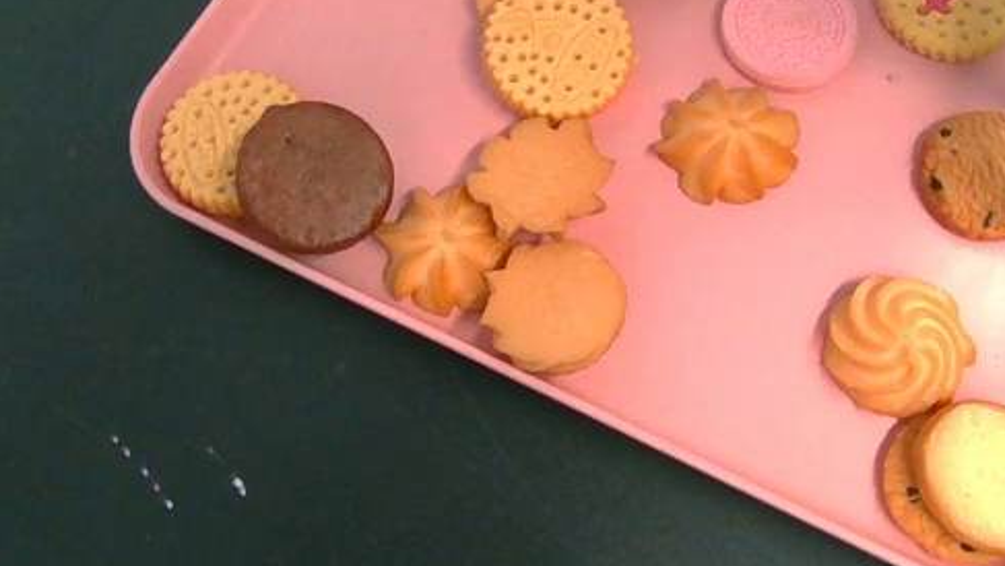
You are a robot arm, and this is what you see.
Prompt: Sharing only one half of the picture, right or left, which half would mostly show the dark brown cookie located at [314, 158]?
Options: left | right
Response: left

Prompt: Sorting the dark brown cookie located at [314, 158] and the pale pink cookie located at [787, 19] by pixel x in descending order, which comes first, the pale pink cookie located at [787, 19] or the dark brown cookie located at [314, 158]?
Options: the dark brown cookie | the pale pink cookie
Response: the pale pink cookie

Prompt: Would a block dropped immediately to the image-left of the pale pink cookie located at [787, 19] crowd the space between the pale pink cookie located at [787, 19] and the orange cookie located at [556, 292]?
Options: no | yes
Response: yes

